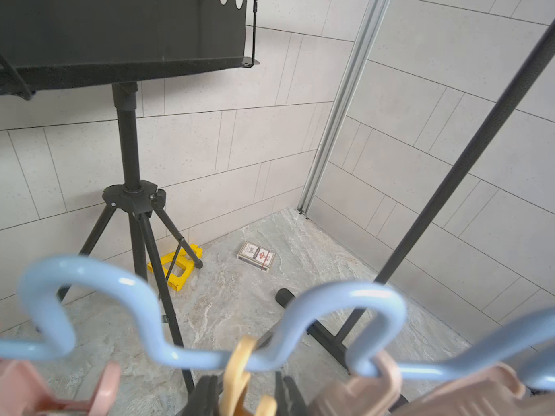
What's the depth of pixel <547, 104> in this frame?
0.590 meters

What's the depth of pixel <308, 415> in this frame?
0.068 meters

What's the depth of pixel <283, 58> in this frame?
0.606 meters

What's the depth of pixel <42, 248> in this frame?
0.419 meters

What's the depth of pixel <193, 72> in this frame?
0.311 meters

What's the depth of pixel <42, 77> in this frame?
0.176 meters

